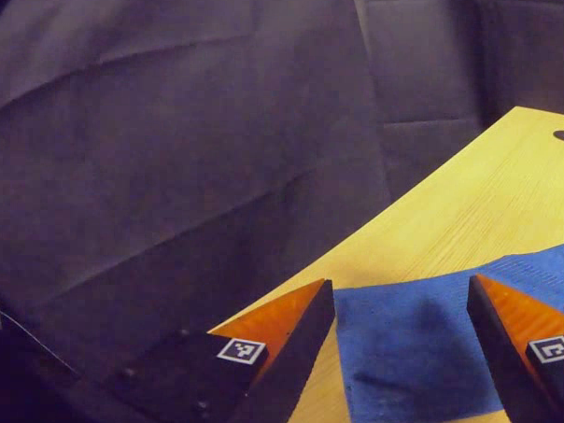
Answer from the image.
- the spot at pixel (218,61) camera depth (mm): 511
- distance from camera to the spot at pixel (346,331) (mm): 187
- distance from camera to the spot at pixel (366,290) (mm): 213
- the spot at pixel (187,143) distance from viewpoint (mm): 550
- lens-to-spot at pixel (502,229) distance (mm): 222
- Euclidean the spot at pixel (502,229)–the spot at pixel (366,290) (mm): 149
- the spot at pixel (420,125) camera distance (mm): 702
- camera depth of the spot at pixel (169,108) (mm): 509
